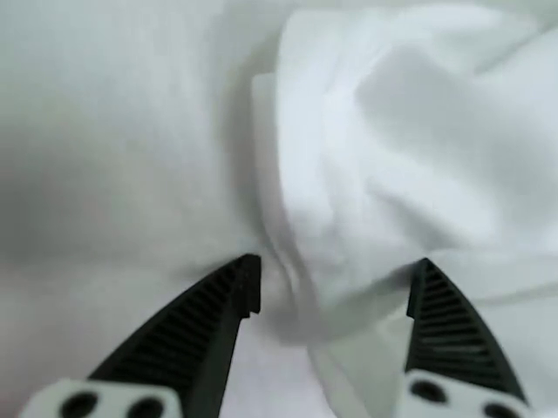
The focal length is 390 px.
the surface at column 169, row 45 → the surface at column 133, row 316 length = 0.083 metres
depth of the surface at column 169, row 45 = 0.089 metres
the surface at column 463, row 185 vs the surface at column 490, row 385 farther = the surface at column 463, row 185
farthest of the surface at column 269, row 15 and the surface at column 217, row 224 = the surface at column 217, row 224
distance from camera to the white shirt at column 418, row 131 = 0.120 metres
